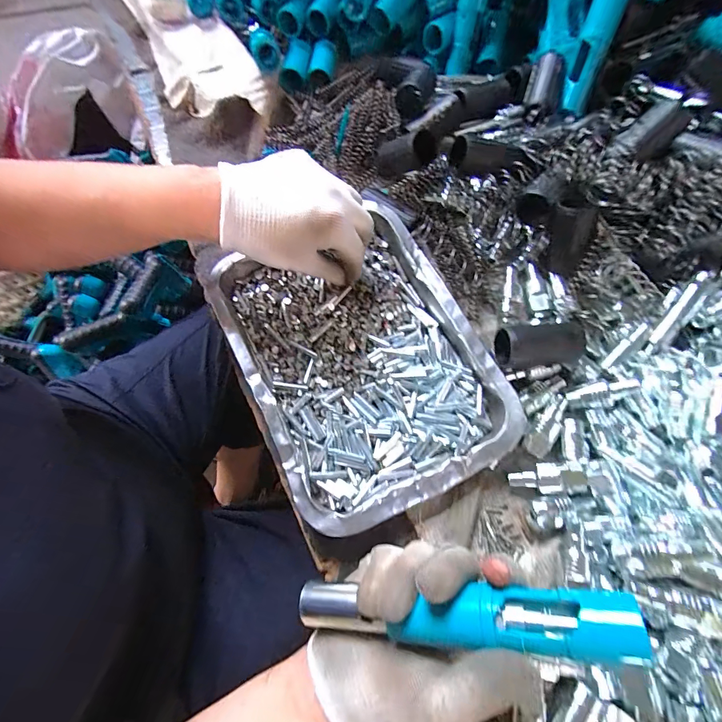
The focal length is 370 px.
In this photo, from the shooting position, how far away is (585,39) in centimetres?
38.1

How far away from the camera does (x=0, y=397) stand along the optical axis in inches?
8.90

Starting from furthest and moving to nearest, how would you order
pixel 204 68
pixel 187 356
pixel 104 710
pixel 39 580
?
pixel 187 356 > pixel 204 68 > pixel 104 710 > pixel 39 580

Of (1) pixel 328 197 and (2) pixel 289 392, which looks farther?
(2) pixel 289 392

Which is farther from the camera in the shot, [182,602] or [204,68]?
[204,68]

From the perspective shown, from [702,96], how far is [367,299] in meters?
0.412

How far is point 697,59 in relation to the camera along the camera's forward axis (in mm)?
389

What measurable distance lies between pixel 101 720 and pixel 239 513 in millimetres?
196

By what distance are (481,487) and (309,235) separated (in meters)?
0.232

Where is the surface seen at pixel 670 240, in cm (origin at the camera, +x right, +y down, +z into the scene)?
(26.6, -10.4, 32.1)

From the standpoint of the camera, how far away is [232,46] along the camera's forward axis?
0.451m

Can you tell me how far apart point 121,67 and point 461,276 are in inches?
43.44

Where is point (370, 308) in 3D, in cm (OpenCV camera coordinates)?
(0.9, -4.7, 34.0)

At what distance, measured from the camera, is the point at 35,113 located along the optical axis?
33.25 inches

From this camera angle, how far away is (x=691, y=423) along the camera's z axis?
281 mm

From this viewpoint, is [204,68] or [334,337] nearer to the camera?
[334,337]

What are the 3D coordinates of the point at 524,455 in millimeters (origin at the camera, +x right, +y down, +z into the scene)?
(136, 79, 311)

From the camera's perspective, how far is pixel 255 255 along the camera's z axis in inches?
11.29

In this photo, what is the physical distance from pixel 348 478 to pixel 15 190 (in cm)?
32.0

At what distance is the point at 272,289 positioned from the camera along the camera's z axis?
34.9cm

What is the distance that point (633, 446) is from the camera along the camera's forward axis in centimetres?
28.1

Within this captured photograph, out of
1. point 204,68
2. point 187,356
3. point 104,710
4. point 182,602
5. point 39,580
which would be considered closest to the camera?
point 39,580

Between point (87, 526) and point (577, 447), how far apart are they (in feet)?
1.145
